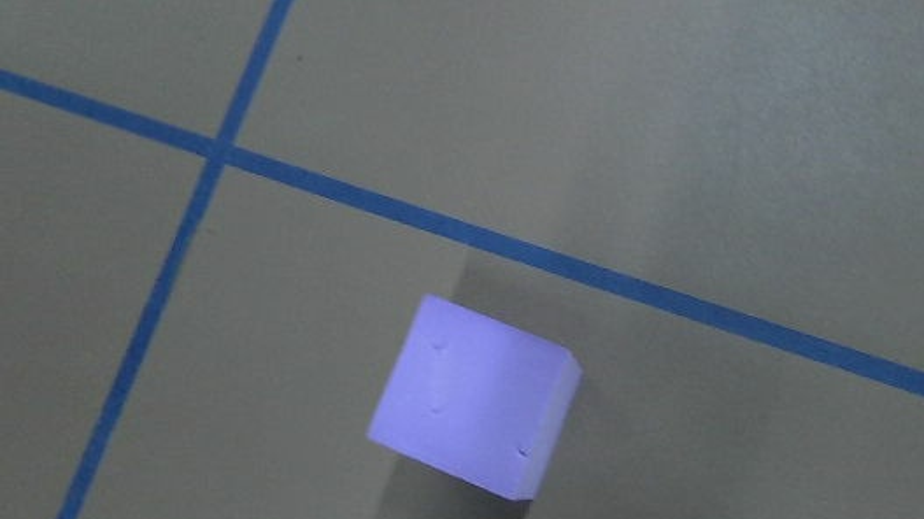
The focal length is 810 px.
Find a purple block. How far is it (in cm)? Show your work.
Pixel: (477, 397)
Edge pixels: (447, 472), (508, 324)
Apparent size = √((508 - 447)² + (472 - 324)²) = 160 px
Real size ≈ 6.0 cm
Distance from the camera = focal length · real size / apparent size = 810 · 6.0 / 160 = 30.4 cm
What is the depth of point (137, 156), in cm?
40.5
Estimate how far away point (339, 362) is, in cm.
37.8
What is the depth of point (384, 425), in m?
0.309
